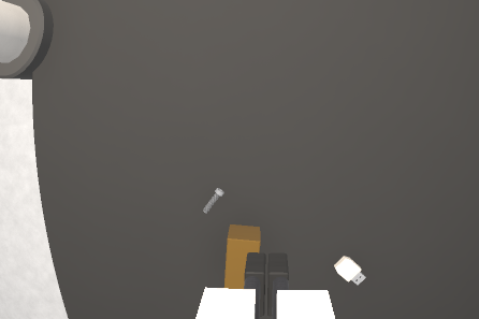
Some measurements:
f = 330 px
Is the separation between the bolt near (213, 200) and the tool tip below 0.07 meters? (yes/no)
no
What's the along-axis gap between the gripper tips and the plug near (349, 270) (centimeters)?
16.3 centimeters
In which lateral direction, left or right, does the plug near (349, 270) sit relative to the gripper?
right
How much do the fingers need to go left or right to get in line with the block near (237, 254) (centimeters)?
2.6 centimeters left
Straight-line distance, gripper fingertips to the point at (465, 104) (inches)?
11.0 inches
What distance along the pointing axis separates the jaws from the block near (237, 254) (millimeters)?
132 millimeters
